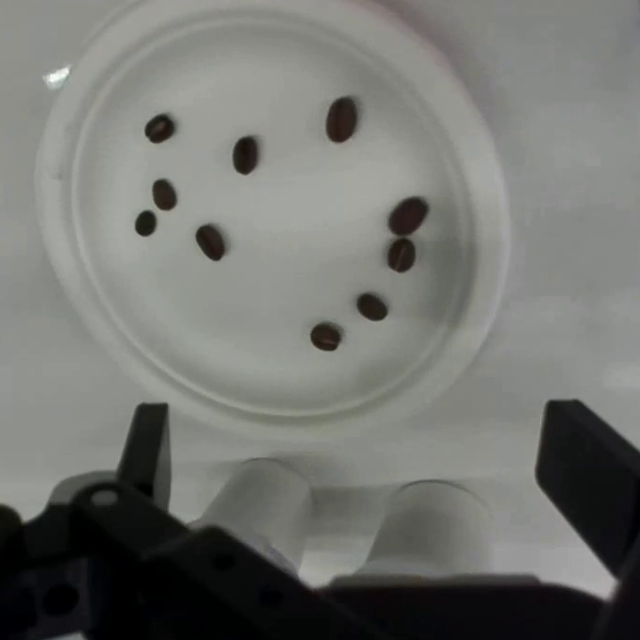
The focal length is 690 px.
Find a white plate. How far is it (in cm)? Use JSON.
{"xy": [237, 64], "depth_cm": 19.5}
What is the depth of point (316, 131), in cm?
19.7
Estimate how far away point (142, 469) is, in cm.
12.6
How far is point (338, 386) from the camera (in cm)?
23.5
